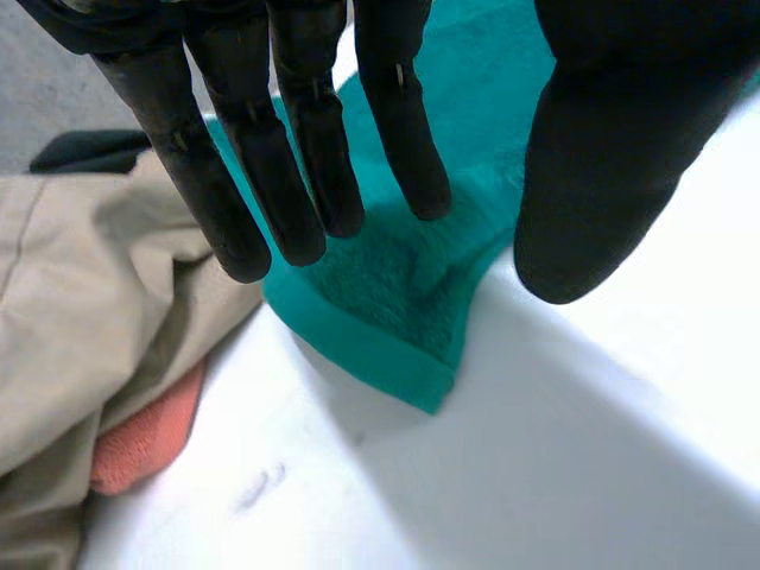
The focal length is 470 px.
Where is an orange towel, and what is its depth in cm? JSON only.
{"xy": [144, 444], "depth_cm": 23.0}
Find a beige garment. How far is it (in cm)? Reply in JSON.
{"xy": [116, 297], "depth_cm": 22.2}
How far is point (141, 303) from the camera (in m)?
0.228
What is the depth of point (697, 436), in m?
0.134
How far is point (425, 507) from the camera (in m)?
0.156
